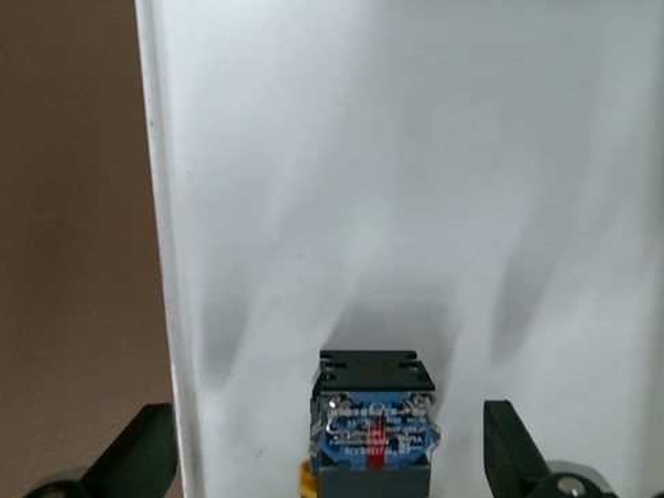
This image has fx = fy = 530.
Camera distance of point x=640, y=203?
Answer:
Somewhere near 175 millimeters.
Tell me if point x=498, y=461 is nearer to the camera than 60 millimeters. Return a boolean.
Answer:
false
Which is nearer in depth, point x=272, y=351 or point x=219, y=42?
Answer:
point x=219, y=42
